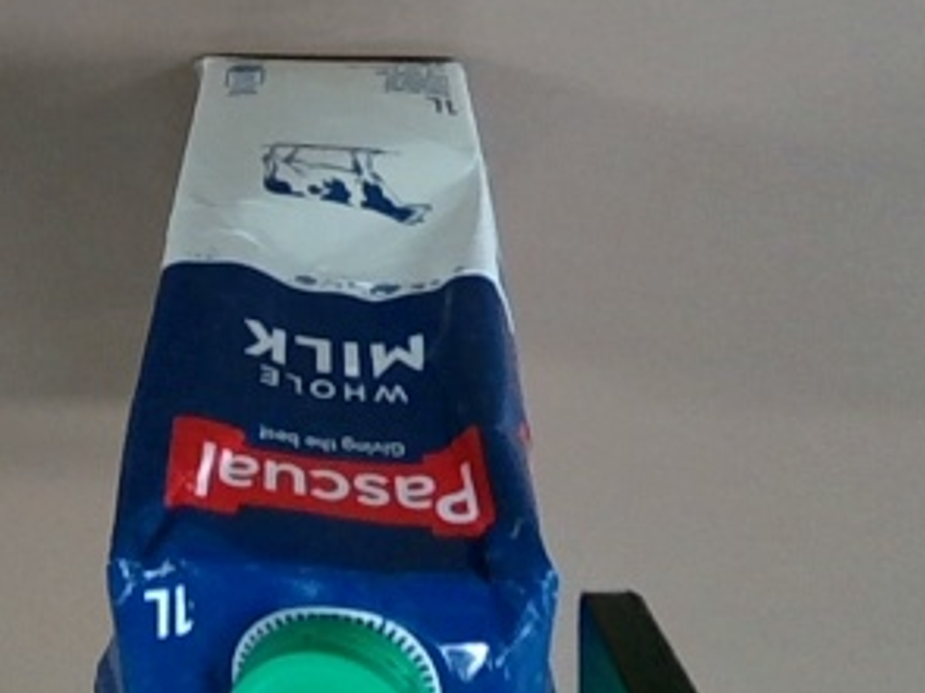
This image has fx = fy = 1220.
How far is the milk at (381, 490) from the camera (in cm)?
20.0
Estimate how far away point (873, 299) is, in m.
0.38
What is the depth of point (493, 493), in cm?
20.0
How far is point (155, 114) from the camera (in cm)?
35.4
